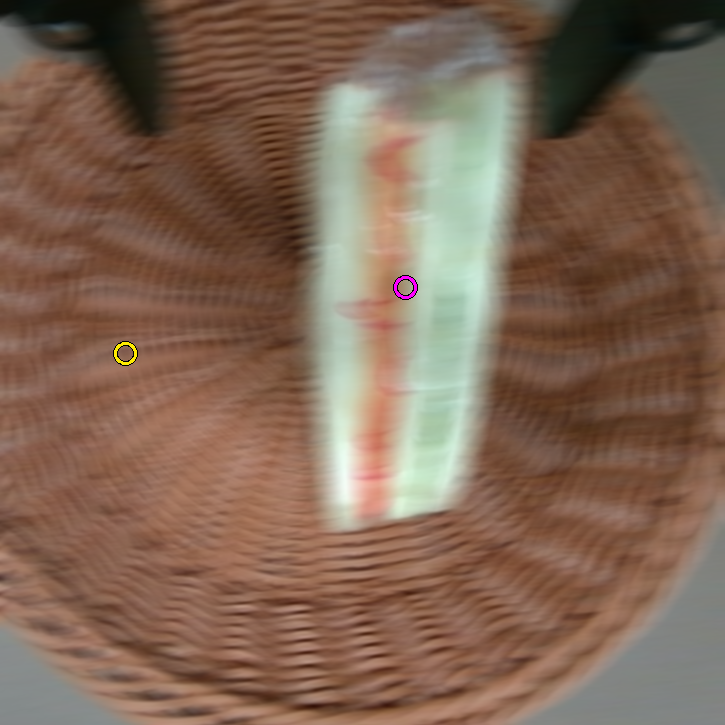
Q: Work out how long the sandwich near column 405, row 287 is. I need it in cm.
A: Best guess, 15.8 centimeters.
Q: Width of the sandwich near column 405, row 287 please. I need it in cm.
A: Close to 5.2 centimeters.
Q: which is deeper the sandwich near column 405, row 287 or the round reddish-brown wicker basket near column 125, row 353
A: The round reddish-brown wicker basket, I'd say.
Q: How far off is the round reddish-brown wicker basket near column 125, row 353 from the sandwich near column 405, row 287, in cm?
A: I get 12.9 centimeters.
